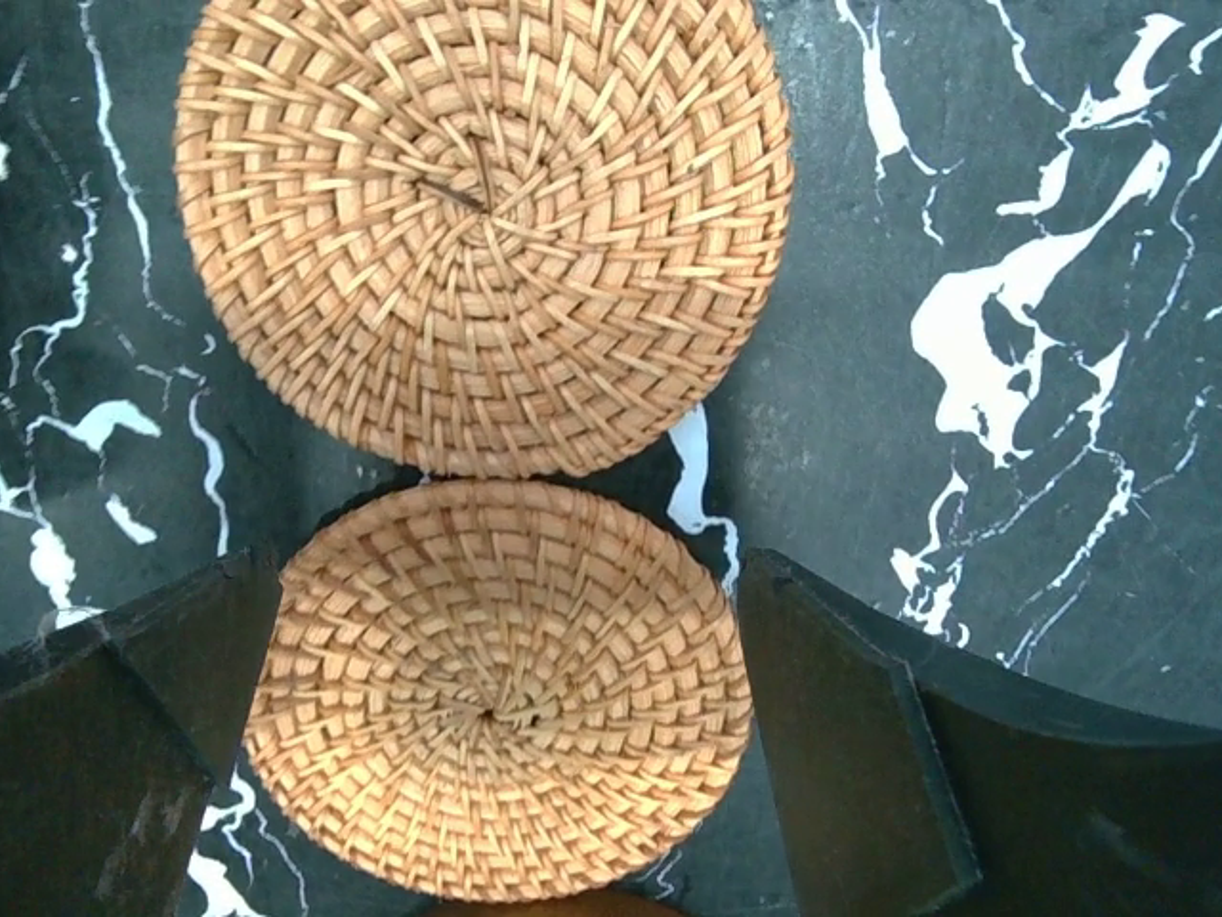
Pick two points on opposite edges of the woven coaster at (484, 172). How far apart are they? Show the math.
Physical size: about 9.8 cm
Opposite edges: (189, 238), (783, 238)
Size in the image = 783 - 189 = 594 px
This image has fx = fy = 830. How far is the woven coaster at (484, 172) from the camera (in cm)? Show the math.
Distance = focal length * physical size / size in the image = 830 * 9.8 / 594 = 13.7 cm
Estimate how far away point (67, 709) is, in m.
0.083
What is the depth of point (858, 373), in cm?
15.1
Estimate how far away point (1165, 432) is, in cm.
15.6
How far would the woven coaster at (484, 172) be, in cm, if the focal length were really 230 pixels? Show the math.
Distance = focal length * physical size / size in the image = 230 * 9.8 / 594 = 3.8 cm
